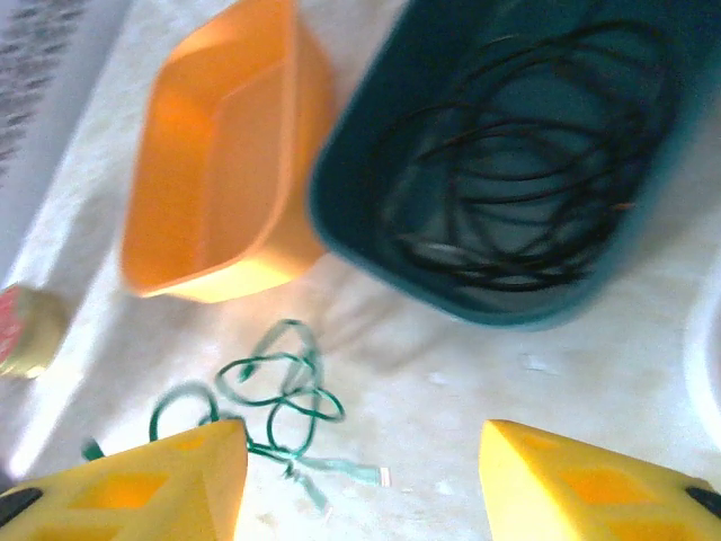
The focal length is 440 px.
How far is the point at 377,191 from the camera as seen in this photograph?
0.28 metres

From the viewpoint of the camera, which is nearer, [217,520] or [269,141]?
[217,520]

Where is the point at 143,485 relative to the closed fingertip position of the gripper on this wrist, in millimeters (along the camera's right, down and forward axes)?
(-35, -2, -23)

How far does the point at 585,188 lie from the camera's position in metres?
0.23

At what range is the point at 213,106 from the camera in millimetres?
423

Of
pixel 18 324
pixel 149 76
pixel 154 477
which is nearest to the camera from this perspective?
pixel 154 477

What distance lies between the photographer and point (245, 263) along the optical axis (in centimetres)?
25.9

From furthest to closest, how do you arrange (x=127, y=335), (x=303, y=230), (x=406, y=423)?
(x=127, y=335)
(x=303, y=230)
(x=406, y=423)

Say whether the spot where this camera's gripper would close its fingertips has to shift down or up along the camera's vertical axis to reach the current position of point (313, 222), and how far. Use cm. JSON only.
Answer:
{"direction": "up", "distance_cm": 6.3}

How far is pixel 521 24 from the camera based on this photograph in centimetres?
28.2

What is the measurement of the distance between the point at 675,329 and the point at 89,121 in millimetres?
705

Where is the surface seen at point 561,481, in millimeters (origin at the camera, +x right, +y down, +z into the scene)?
(30, 31, 66)

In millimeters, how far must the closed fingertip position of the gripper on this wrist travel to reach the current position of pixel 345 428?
176

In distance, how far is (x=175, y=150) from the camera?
0.39 m

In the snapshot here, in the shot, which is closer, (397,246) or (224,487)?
(224,487)

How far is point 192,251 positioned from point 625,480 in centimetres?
36.2

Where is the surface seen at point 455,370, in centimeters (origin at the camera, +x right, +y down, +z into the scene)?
(5.1, 5.1, 23.9)

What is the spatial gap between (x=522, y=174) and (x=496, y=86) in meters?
0.07

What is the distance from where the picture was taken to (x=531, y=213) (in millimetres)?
241

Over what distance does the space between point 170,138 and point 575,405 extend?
0.37 meters

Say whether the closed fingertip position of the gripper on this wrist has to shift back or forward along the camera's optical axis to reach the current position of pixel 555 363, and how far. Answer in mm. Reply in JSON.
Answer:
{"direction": "forward", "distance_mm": 121}

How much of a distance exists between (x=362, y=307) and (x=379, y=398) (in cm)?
5.8

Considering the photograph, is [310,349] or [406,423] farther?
[310,349]

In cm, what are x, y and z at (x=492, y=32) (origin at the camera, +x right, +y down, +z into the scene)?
(8.7, -16.0, 29.0)

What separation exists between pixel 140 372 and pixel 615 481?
1.262 feet

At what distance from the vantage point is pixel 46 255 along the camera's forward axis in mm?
542

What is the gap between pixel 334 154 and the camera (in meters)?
0.25
